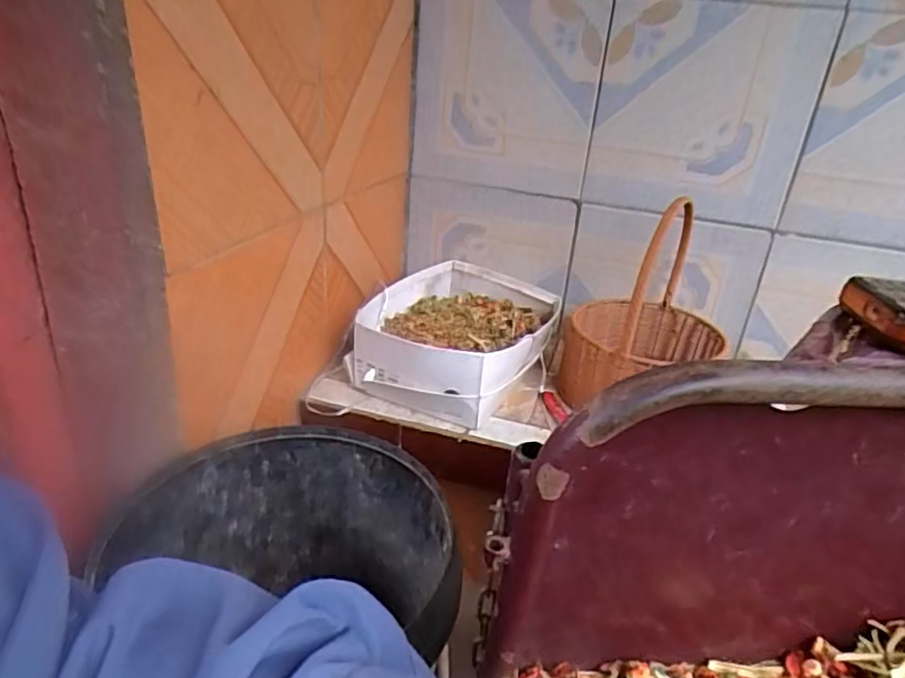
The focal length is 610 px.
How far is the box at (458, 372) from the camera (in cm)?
93.6
